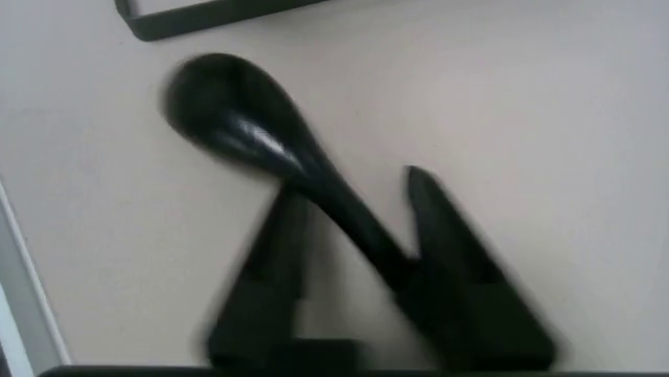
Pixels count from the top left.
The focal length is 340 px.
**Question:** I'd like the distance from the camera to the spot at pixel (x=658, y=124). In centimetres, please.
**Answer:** about 12.3 cm

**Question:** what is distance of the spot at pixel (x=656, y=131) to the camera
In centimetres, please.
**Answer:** about 12.4 cm

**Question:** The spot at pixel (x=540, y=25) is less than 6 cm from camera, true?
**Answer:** no

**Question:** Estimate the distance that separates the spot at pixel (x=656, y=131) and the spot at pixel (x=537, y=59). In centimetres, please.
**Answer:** about 5.0 cm

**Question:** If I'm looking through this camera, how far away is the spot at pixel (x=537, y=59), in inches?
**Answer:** about 5.0 in

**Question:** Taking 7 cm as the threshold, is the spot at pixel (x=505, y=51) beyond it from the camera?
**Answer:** yes

